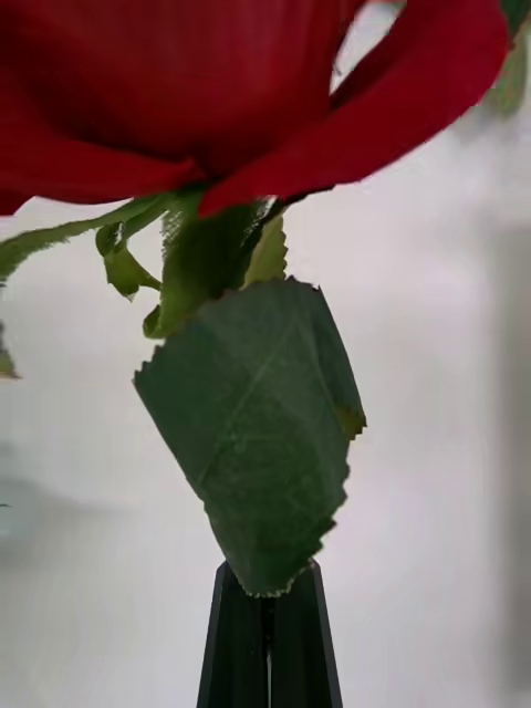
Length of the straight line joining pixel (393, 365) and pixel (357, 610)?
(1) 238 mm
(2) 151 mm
(2)
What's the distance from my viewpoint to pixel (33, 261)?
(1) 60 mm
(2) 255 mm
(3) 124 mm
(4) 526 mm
(2)
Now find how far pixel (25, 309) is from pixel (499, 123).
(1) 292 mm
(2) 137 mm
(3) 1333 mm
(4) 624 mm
(1)
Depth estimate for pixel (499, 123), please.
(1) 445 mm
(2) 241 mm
(2)
